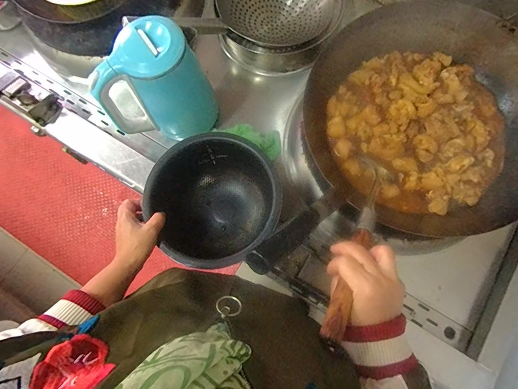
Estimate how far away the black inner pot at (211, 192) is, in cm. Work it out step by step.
Opposite edges: (141, 200), (282, 200)
Real span ≈ 26.1 cm
Span in pixels = 282 − 141 = 141 px
Focal length ≈ 310 px
Depth = focal length × real span ÷ span in pixels = 310 × 26.1 ÷ 141 = 57.4 cm
